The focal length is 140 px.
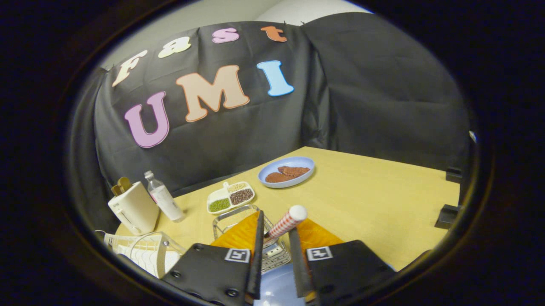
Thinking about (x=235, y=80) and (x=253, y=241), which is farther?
(x=235, y=80)

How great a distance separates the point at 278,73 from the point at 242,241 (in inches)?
37.96

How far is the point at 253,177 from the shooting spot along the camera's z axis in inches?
21.98

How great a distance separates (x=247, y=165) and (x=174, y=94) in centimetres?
65.6

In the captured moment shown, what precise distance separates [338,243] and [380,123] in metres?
0.88

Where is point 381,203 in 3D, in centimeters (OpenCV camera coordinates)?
(21.8, 10.6, 20.8)

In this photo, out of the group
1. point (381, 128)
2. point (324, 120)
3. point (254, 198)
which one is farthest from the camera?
point (324, 120)

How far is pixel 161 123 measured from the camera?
54.3 centimetres

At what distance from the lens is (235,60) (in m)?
0.61

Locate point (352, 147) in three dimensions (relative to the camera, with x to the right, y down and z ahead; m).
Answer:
(0.567, -0.092, 0.899)

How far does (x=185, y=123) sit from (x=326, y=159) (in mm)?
720

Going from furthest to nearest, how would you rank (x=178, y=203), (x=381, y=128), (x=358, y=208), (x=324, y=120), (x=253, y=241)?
1. (x=324, y=120)
2. (x=381, y=128)
3. (x=178, y=203)
4. (x=358, y=208)
5. (x=253, y=241)

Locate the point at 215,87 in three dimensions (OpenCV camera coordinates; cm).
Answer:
(-32.9, -45.1, 62.5)

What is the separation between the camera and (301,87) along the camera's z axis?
79.4 cm

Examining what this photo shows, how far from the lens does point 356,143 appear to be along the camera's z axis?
86.1 cm

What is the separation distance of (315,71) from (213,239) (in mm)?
1203

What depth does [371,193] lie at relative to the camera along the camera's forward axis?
25.2 cm

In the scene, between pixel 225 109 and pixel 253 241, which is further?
pixel 225 109

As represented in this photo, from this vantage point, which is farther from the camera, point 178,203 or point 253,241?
point 178,203

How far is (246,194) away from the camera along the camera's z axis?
40.1cm

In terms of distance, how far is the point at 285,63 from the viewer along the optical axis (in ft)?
2.41

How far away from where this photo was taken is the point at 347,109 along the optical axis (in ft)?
2.64

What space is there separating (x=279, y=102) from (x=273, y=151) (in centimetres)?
35.7
